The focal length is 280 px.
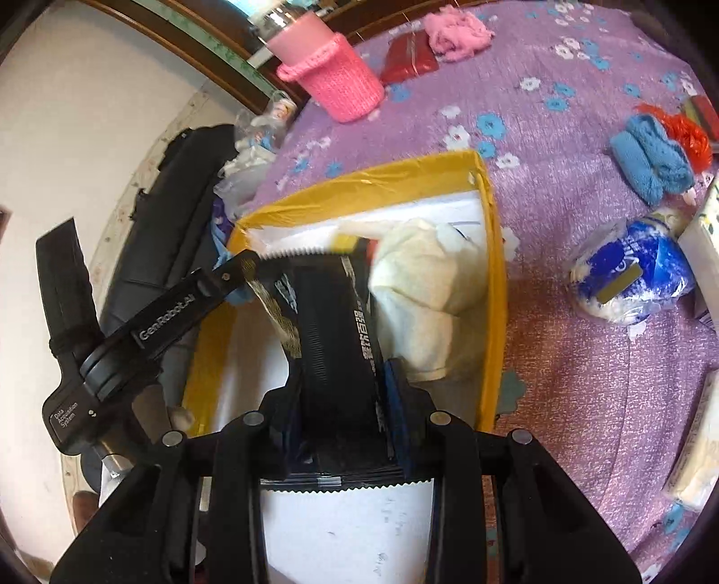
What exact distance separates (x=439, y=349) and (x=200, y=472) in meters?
0.10

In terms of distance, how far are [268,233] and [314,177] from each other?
0.08m

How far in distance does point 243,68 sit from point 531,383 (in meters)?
1.65

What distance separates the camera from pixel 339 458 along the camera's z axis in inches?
3.34

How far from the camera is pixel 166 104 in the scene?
3.251ft

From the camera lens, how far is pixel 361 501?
13.1 centimetres

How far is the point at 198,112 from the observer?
114.2cm

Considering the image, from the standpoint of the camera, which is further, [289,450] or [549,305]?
[549,305]

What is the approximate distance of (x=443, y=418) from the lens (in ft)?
0.25

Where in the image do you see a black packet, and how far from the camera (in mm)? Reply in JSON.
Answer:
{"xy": [333, 324], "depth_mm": 124}

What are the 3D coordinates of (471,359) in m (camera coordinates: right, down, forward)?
(0.060, 0.031, 0.120)

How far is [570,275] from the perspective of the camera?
0.351 feet

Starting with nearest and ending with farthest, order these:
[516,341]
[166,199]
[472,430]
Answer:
[472,430], [516,341], [166,199]

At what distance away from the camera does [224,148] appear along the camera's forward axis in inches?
41.76

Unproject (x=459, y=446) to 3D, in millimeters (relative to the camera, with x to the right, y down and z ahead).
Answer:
(31, 41, 63)

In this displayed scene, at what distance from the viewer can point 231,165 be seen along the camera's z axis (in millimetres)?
894

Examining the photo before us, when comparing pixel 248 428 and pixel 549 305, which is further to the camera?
pixel 549 305

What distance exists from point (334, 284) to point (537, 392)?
11.4cm
